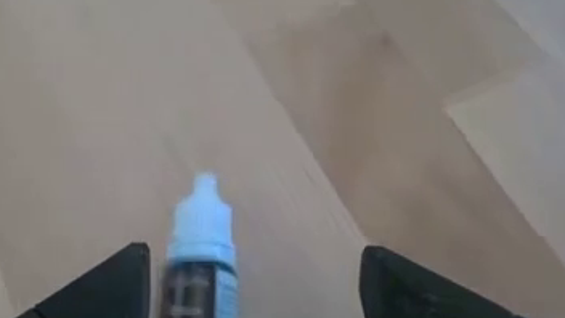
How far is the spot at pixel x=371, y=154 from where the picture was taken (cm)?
16.4 centimeters

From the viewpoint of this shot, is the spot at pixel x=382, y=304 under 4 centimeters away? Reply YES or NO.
NO

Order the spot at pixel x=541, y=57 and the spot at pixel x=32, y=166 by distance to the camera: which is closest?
the spot at pixel x=32, y=166

